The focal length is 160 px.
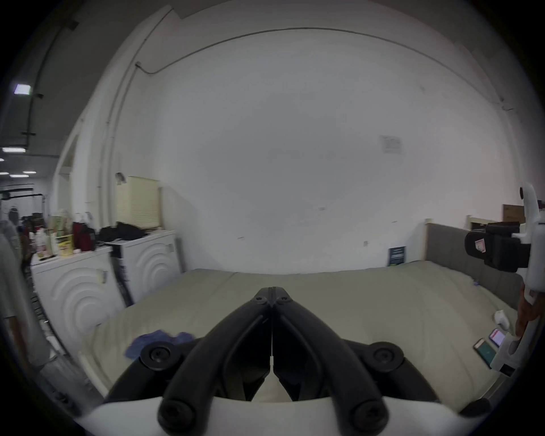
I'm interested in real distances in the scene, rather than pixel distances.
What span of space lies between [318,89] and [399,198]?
113.5 centimetres

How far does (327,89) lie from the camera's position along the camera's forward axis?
3.419ft

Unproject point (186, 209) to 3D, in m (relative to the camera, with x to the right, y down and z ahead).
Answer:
(-0.775, -0.082, 1.328)

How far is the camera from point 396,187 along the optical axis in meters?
1.028

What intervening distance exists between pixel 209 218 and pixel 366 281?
1.270 meters

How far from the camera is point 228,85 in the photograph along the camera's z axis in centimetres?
116.5

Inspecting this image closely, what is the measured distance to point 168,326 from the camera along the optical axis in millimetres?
509

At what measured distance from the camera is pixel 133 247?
78.3 centimetres

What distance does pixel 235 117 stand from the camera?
118.4 cm

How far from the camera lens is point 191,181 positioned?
4.255 ft

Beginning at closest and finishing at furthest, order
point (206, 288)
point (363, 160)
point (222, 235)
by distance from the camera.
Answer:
1. point (206, 288)
2. point (363, 160)
3. point (222, 235)

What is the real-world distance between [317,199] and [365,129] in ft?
2.385

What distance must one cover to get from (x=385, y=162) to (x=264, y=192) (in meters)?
1.007

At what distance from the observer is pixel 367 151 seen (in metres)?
1.049

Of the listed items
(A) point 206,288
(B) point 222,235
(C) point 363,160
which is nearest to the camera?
(A) point 206,288

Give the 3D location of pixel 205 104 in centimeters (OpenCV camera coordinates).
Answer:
(-64.9, -109.8, 121.8)

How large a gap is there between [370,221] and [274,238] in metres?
0.757

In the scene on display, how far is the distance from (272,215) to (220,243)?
1.633 ft

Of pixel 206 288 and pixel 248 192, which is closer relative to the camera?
pixel 206 288

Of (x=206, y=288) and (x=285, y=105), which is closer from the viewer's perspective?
(x=206, y=288)

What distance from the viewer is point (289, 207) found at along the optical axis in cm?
117.8

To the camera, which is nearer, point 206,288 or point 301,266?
point 206,288

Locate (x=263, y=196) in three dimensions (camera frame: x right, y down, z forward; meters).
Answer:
(-0.068, -0.168, 1.203)
